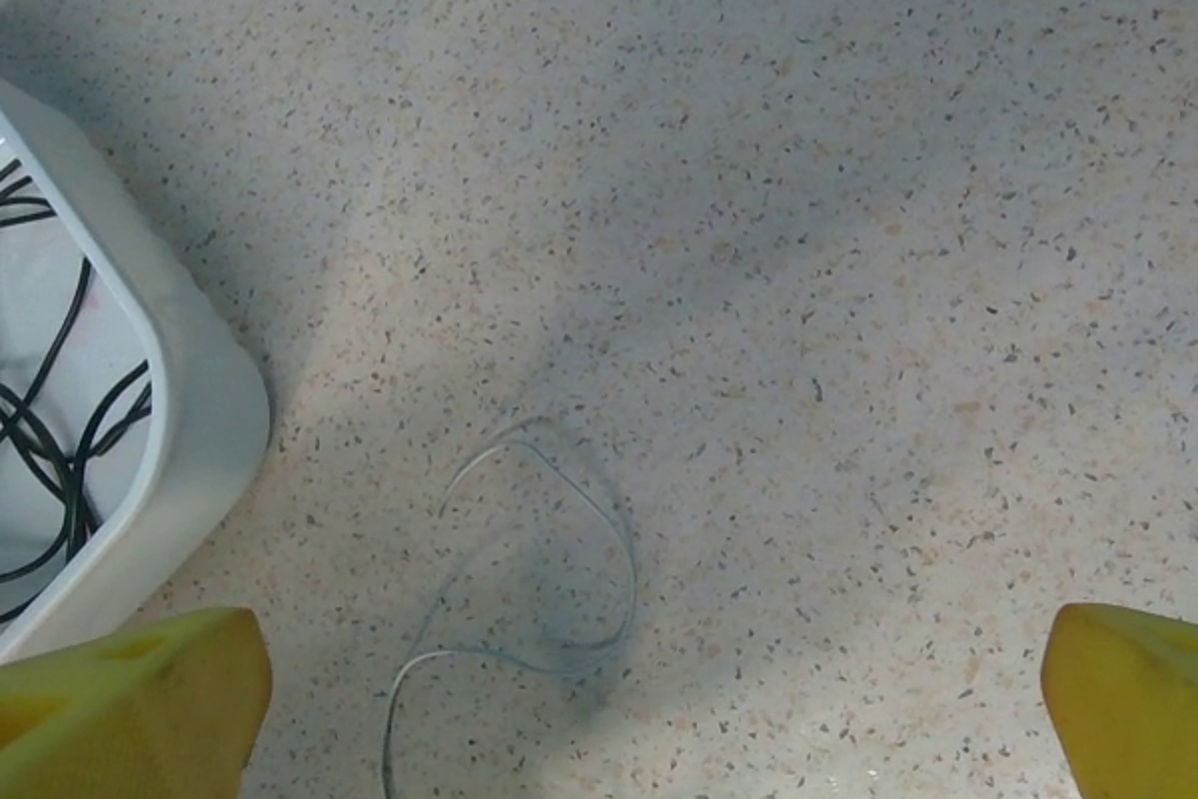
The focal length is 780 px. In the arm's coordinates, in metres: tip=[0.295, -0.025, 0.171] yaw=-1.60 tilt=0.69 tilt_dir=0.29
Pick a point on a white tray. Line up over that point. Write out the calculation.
White tray: pixel (184, 464)
Where the gripper would land: (782, 561)
Error right in the image ≈ -0.181 m
Error up in the image ≈ 0.032 m
Image right, in the arm's axes = (cos(yaw), sin(yaw)) = (cos(-1.60), sin(-1.60)) = (-0.029, -1.000)
Image up, in the arm's axes = (-sin(yaw), cos(yaw)) = (1.000, -0.029)
Move = error right × image right + error up × image up = -0.181 × (-0.029, -1.000) + 0.032 × (1.000, -0.029) = (0.037, 0.180) m
New position = tip + move = (0.295, -0.025) + (0.037, 0.180) = (0.332, 0.155) m
Length of the move = √(0.037² + 0.180²) = 0.184 m
Already lined up (within 0.02 m)? 0.184 ≥ 0.02, so no
